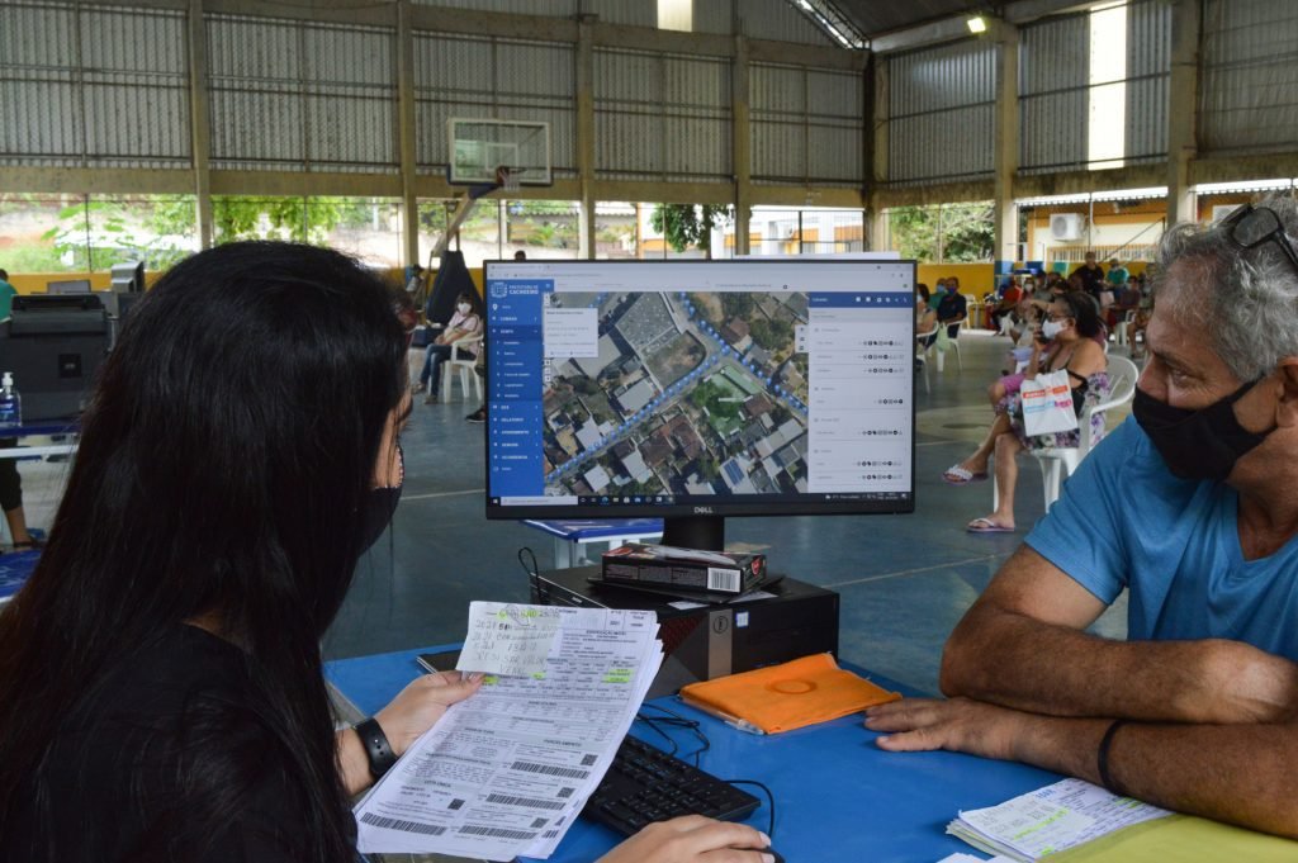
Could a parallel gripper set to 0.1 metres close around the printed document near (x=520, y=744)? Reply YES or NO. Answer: NO
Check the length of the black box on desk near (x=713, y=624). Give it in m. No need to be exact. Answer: 0.3 metres
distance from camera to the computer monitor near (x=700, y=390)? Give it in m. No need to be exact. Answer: 2.2 metres
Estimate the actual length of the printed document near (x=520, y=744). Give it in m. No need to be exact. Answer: 0.3 metres
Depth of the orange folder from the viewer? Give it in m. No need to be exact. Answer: 2.1 metres
